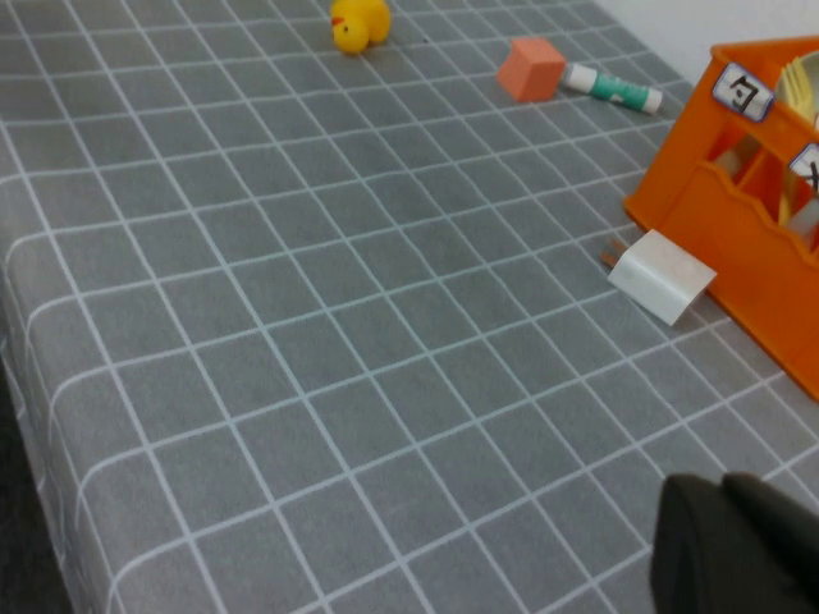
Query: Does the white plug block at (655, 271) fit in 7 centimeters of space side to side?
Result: yes
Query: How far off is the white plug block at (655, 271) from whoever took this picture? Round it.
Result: 50 centimeters
